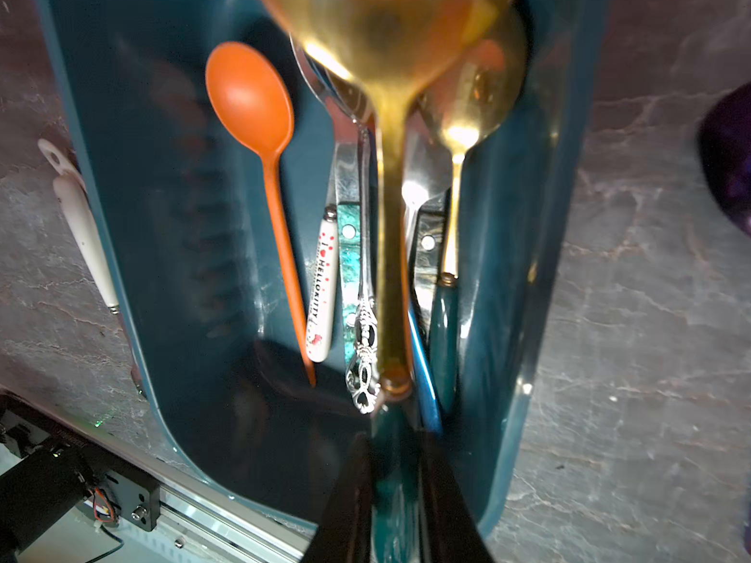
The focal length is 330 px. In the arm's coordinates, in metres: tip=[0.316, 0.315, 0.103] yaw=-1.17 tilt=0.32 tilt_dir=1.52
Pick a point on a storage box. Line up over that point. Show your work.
Storage box: pixel (158, 195)
Spot straight below the gripper: (396, 453)
Gap right in the picture ≈ -0.120 m
Gap up in the picture ≈ 0.061 m
Picture right, in the arm's axes = (cos(yaw), sin(yaw)) = (cos(-1.17), sin(-1.17)) = (0.390, -0.921)
Picture up, in the arm's axes = (-sin(yaw), cos(yaw)) = (0.921, 0.390)
Move = gap right * picture right + gap up * picture up = -0.120 * (0.390, -0.921) + 0.061 * (0.921, 0.390) = (0.009, 0.134) m
Target = tip + move = (0.316, 0.315) + (0.009, 0.134) = (0.325, 0.449) m
Distance to move = sqrt(0.009^2 + 0.134^2) = 0.134 m
Lined up before the move (within 0.02 m)? 0.134 >= 0.02, so no
